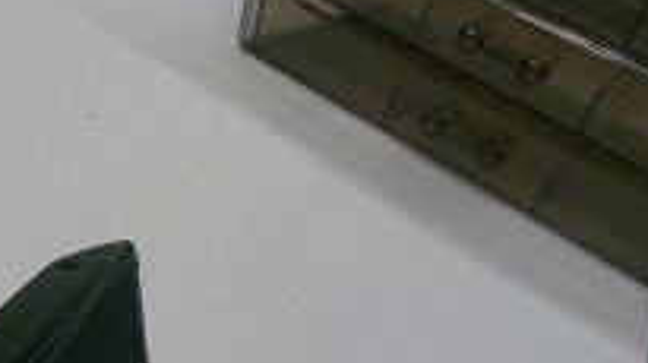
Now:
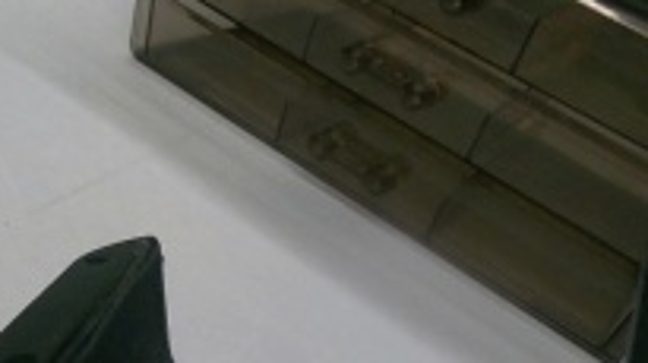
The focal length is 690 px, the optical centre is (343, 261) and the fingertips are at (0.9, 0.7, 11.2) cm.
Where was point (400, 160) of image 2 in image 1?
[509, 135]
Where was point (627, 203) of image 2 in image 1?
out of view
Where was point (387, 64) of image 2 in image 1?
[500, 43]
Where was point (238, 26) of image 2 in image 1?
[349, 14]
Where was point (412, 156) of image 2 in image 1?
[519, 131]
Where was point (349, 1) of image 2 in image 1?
out of view
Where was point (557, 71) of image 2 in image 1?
out of view
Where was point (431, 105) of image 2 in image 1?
[544, 80]
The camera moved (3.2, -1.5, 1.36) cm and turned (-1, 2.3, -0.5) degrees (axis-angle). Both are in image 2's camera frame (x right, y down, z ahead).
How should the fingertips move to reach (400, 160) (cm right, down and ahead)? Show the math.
In image 1: (509, 135)
Lens distortion: small
Without the rotation = (509, 135) rotated by (1, -2.3, 0.5) degrees = (482, 125)
Parallax in x = 482 - 400 = 82 px
Pixels from centre = 482 - 343 = 139 px
Depth = (focal length * move right - pixels from centre * move ahead) / parallax = (690 * 3.2 - 139 * 1.36) / 82 = (2208 - 189.04) / 82 = 2018.96 / 82 = 24.6 cm
Right of the camera = (x - centre x) * depth / focal length = (400 - 343) * 24.6 / 690 = 2.0 cm
Down from the camera = (y - centre y) * depth / focal length = (160 - 261) * 24.6 / 690 = -3.6 cm
Offset = (right, down, depth) - fingertips = (2.0, -3.6, 24.6) - (0.9, 0.7, 11.2) = (1.1, -4.3, 13.4) cm
Between the fingers? no
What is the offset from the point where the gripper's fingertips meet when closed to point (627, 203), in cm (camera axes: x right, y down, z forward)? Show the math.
In image 1: out of view, so can't triangulate
Depth by eye ~ 21.1 cm
Right of the camera = (x - centre x) * depth / focal length = (627 - 343) * 21.1 / 690 = 8.7 cm
Down from the camera = (y - centre y) * depth / focal length = (203 - 261) * 21.1 / 690 = -1.8 cm
Offset = (right, down, depth) - fingertips = (8.7, -1.8, 21.1) - (0.9, 0.7, 11.2) = (7.8, -2.5, 9.9) cm
Between the fingers? no
